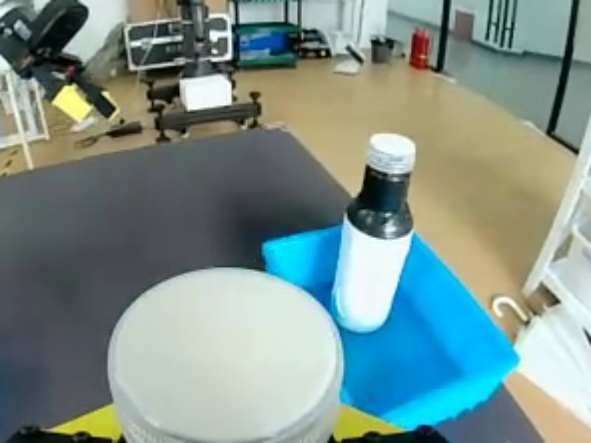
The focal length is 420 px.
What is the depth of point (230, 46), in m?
3.537
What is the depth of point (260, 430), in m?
0.065
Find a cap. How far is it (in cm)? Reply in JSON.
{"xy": [392, 152], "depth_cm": 31.2}
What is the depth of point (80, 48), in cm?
364.5
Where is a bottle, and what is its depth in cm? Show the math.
Location: (378, 216)
Edges: (341, 229), (411, 237)
Apparent size = sqrt((411 - 341)^2 + (237 - 229)^2) = 70 px
Physical size ≈ 6.2 cm
Depth = focal length * physical size / apparent size = 420 * 6.2 / 70 = 37.2 cm
